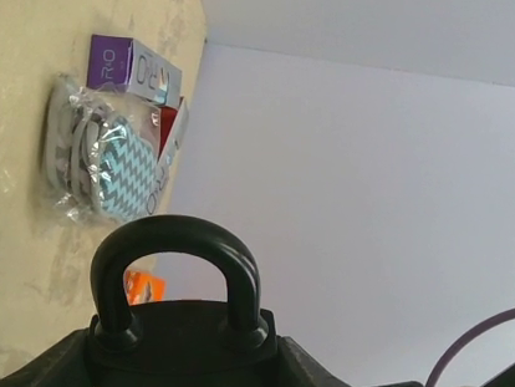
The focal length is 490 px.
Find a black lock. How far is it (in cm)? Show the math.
Pixel: (183, 368)
Endpoints: (88, 335), (275, 335)
Size in the image = 275 - 88 = 187 px
Actual size ≈ 5.0 cm
Depth = focal length × actual size / size in the image = 490 × 5.0 / 187 = 13.1 cm
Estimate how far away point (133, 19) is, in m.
0.518
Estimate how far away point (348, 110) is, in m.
0.876
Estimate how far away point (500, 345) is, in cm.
81.4
